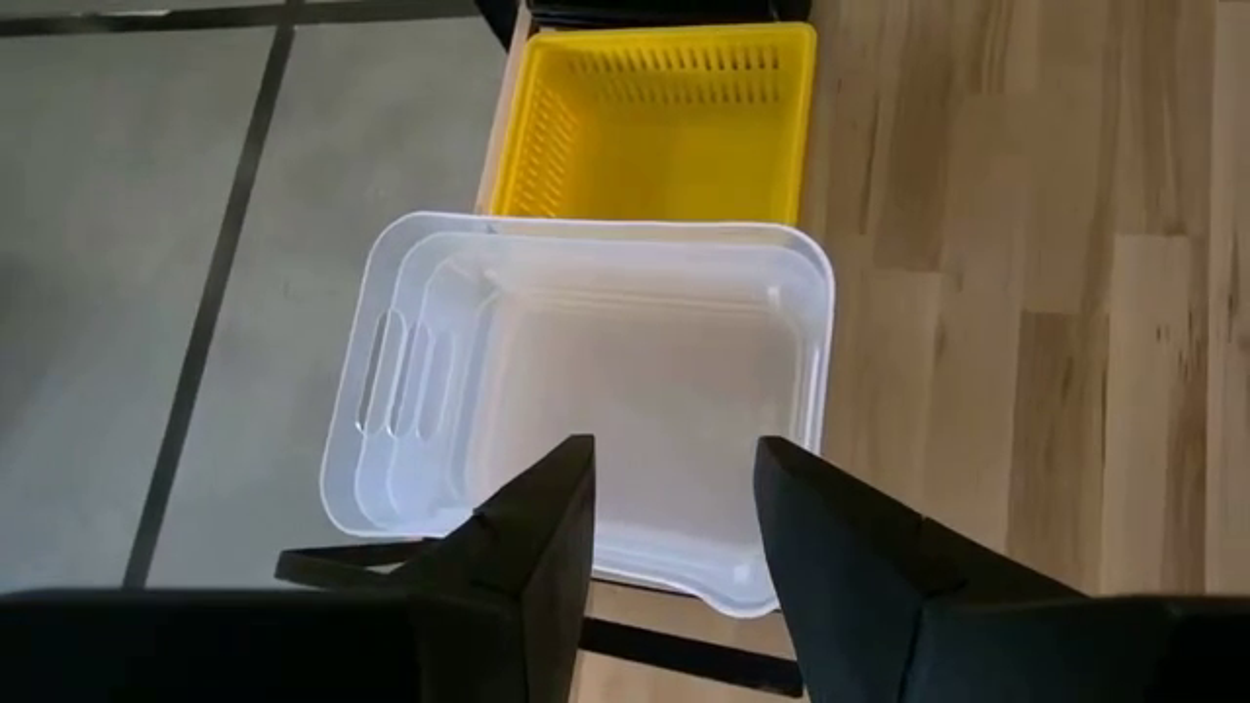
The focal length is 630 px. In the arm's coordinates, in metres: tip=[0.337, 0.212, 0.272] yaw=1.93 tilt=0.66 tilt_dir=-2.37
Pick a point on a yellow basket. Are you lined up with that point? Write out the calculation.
Yellow basket: at (657, 127)
Where the gripper would land, going straight down: (791, 500)
Offset right in the image ~ -0.065 m
Offset up in the image ~ 0.228 m
Image right, in the arm's axes = (cos(yaw), sin(yaw)) = (cos(1.93), sin(1.93)) = (-0.352, 0.936)
Image up, in the arm's axes = (-sin(yaw), cos(yaw)) = (-0.936, -0.352)
Move = offset right * image right + offset up * image up = -0.065 * (-0.352, 0.936) + 0.228 * (-0.936, -0.352) = (-0.191, -0.141) m
Target = tip + move = (0.337, 0.212) + (-0.191, -0.141) = (0.146, 0.071) m
Length of the move = sqrt((-0.191)**2 + (-0.141)**2) = 0.237 m
Lined up (within 0.02 m)? 0.237 >= 0.02, so no
